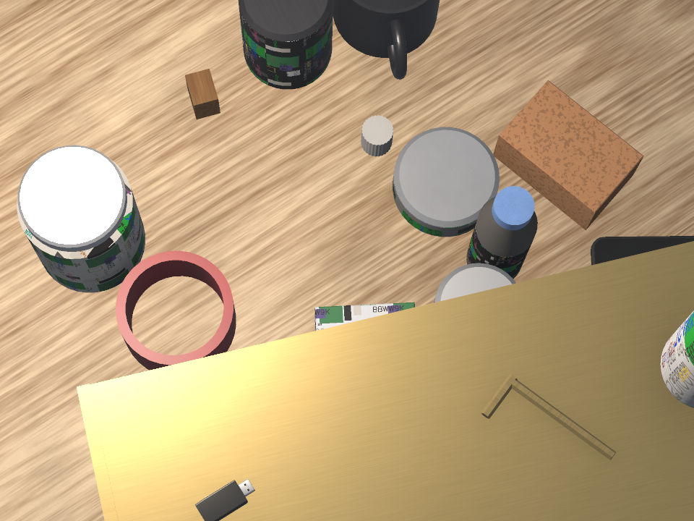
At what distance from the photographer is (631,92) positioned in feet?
4.703

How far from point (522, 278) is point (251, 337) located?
0.734ft

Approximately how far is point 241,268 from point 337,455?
0.393m

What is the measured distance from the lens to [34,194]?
4.161 feet

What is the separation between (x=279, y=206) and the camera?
1401 millimetres

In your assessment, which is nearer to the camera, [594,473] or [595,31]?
[594,473]

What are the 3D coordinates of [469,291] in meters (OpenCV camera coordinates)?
(0.090, 0.023, 1.259)

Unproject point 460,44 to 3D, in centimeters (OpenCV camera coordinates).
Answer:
(9.6, -18.1, 144.2)

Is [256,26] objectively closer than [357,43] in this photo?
Yes

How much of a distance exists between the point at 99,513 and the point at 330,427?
372 millimetres

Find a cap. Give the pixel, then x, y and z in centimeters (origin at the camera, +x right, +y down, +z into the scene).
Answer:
[377,135], at (2.4, -10.1, 138.9)

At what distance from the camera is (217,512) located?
1000mm

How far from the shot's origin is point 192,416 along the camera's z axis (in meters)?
1.022

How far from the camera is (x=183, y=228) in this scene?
54.91 inches

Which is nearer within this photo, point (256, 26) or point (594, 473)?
point (594, 473)

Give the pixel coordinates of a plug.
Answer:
[225,501]

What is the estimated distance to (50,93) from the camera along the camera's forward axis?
1.424m

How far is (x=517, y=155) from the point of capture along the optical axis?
54.08 inches

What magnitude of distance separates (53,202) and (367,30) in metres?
0.301
